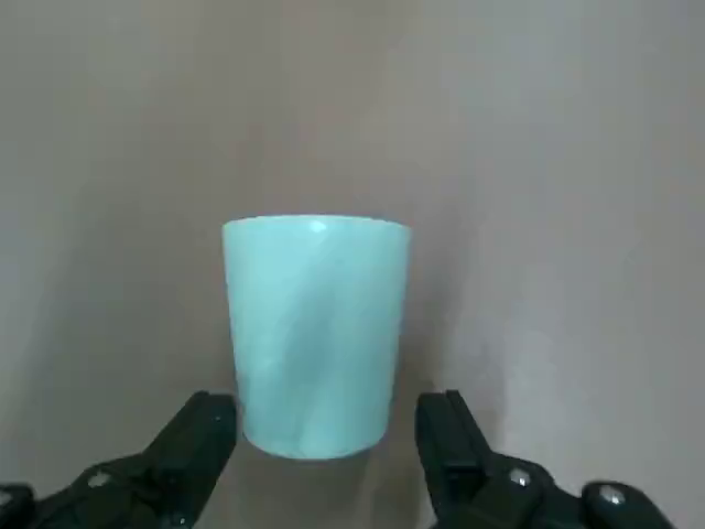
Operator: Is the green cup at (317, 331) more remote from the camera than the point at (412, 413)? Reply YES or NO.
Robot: NO
